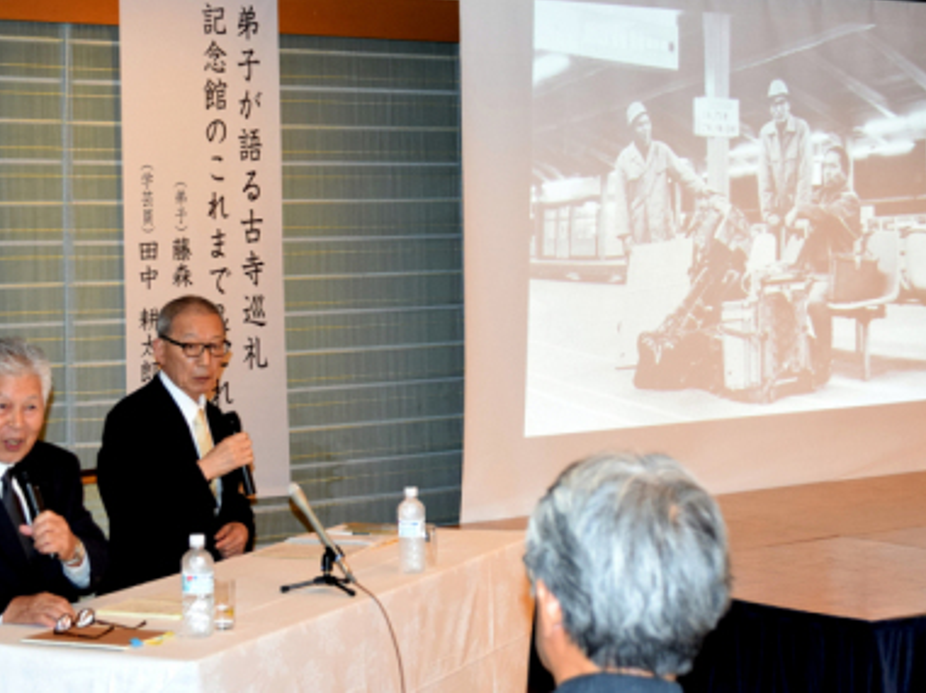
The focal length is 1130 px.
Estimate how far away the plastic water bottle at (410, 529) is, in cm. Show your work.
Edge pixels: (409, 486), (414, 572)
Physical size across the line of sight ≈ 21.0 cm
Size in the image = sqrt((414 - 409)^2 + (572 - 486)^2) = 86 px
Depth = focal length * physical size / size in the image = 1130 * 21.0 / 86 = 275.9 cm
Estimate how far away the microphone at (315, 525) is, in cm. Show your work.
Edge pixels: (295, 482), (295, 589)
Physical size across the line of sight ≈ 23.8 cm
Size in the image = 589 - 482 = 107 px
Depth = focal length * physical size / size in the image = 1130 * 23.8 / 107 = 251.3 cm
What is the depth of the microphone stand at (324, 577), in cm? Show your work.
Edge pixels: (280, 587), (355, 591)
Physical size across the line of sight ≈ 16.8 cm
Size in the image = sqrt((355 - 280)^2 + (591 - 587)^2) = 75 px
Depth = focal length * physical size / size in the image = 1130 * 16.8 / 75 = 253.1 cm
